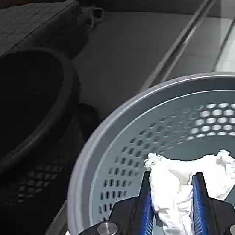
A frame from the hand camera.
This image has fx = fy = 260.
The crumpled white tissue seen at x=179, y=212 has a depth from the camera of 11 cm.
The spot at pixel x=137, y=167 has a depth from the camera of 31 cm.
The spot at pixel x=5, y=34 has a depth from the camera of 18 cm.
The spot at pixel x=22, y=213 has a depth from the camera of 25 cm.
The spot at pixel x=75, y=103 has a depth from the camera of 28 cm.
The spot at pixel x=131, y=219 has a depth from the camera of 9 cm.
